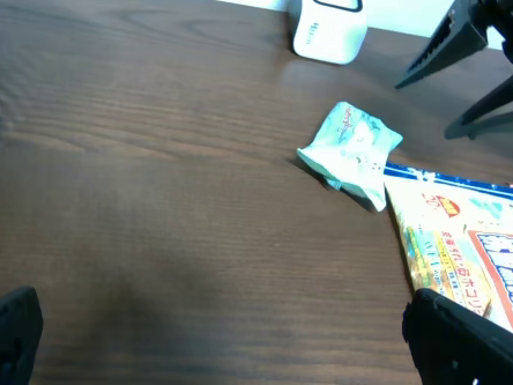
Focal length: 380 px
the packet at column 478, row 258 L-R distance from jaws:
0.186 metres to the right
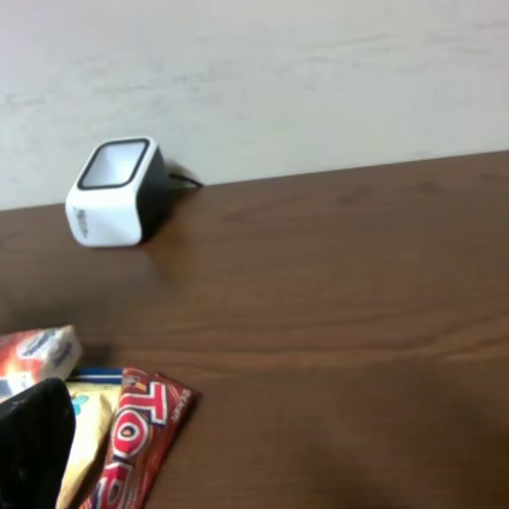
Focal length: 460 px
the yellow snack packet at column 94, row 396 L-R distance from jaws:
0.131 metres to the left
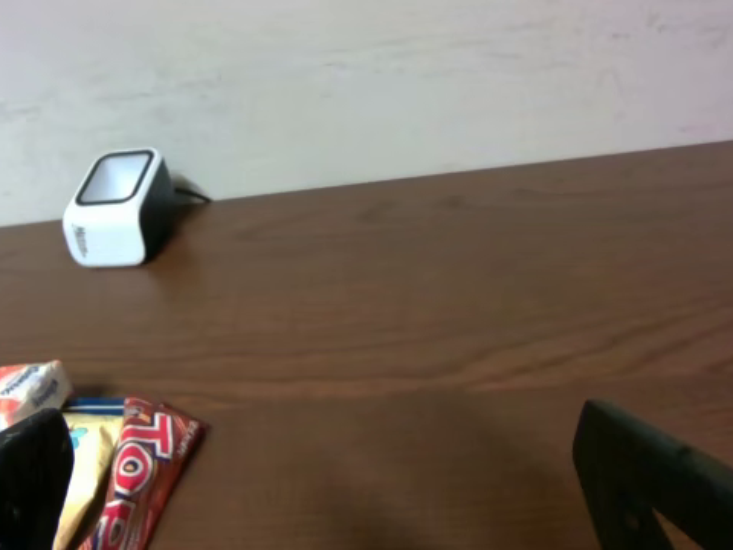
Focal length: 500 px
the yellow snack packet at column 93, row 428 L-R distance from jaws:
0.132 metres to the left
